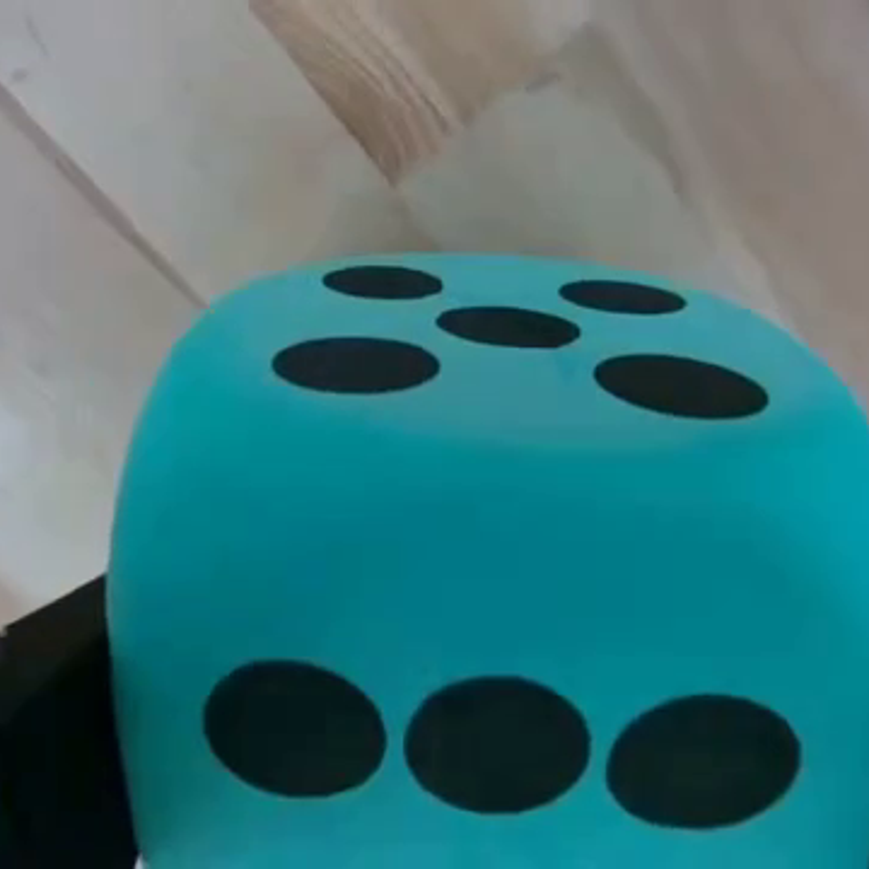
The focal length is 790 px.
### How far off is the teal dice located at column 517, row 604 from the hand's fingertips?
approximately 0.048 metres

